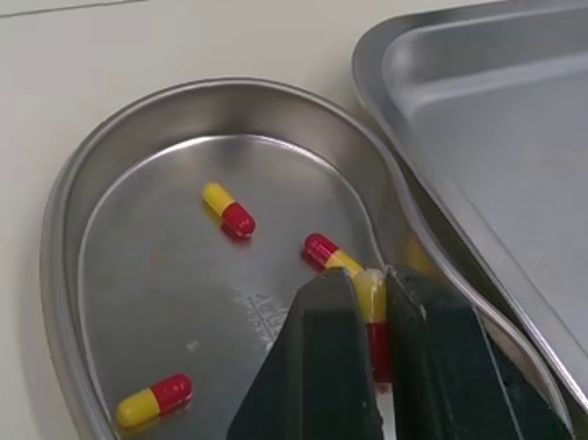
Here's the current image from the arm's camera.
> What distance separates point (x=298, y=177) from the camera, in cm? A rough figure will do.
22
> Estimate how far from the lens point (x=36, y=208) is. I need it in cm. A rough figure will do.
20
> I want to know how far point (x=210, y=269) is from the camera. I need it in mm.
194
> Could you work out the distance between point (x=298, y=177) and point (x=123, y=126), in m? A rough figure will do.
0.06
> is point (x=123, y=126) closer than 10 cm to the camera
no
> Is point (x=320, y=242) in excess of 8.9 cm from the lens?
yes
